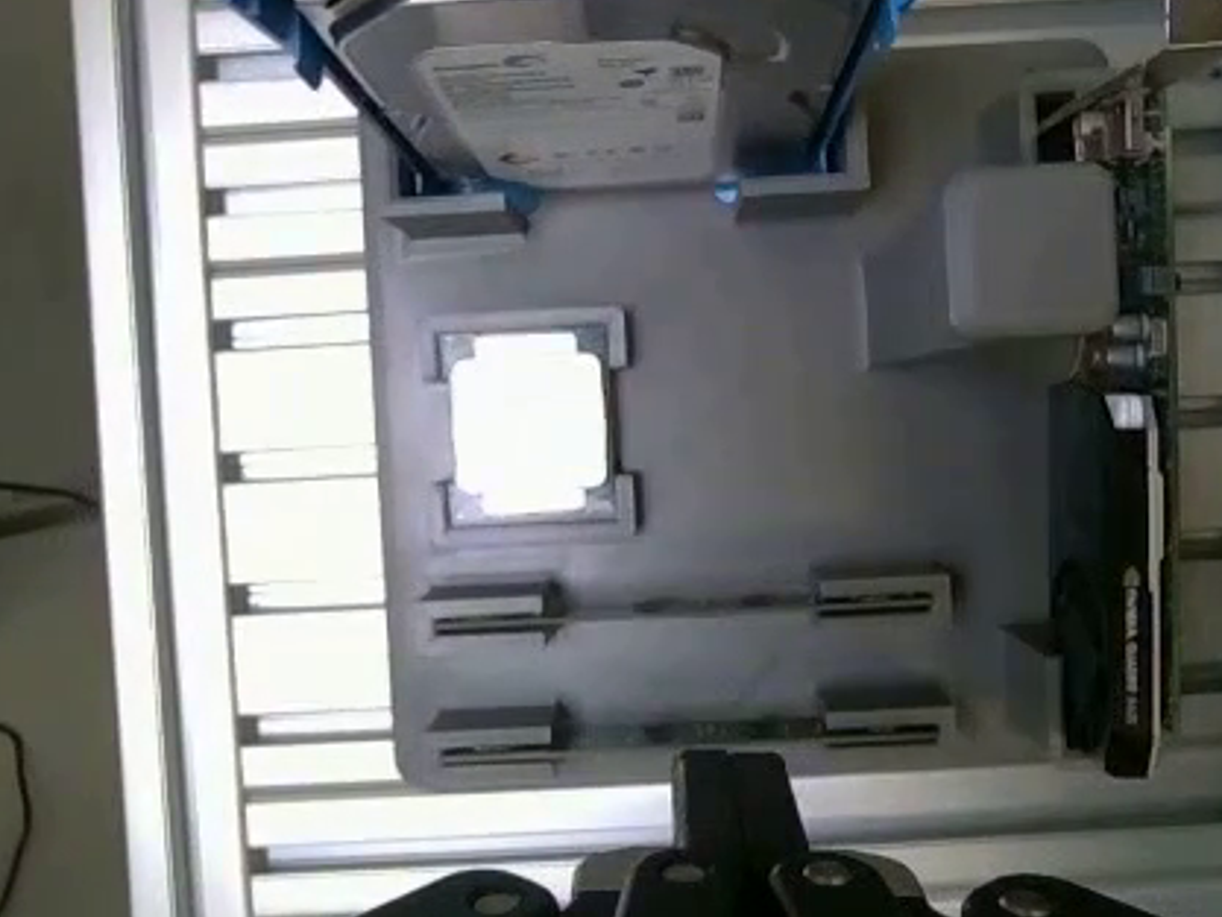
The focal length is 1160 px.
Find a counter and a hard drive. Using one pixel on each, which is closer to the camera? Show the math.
Counter: at (294, 859), depth: about 34.7 cm
Hard drive: at (572, 80), depth: about 23.5 cm
Depths: 23.5 < 34.7
Closer: hard drive
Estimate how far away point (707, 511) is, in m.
0.33
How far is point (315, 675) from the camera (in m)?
0.34
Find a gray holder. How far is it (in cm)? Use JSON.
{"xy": [734, 420], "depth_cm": 33.3}
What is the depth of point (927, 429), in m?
0.33
